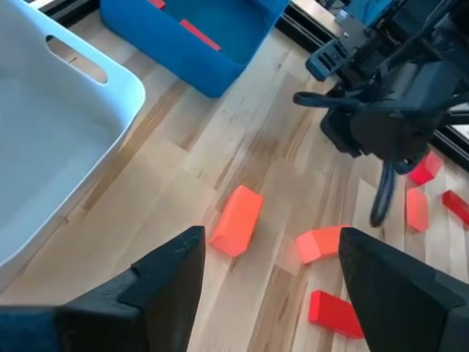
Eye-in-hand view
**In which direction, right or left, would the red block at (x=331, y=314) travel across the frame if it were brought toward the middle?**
Left.

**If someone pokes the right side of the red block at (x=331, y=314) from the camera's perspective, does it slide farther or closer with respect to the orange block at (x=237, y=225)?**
Closer.

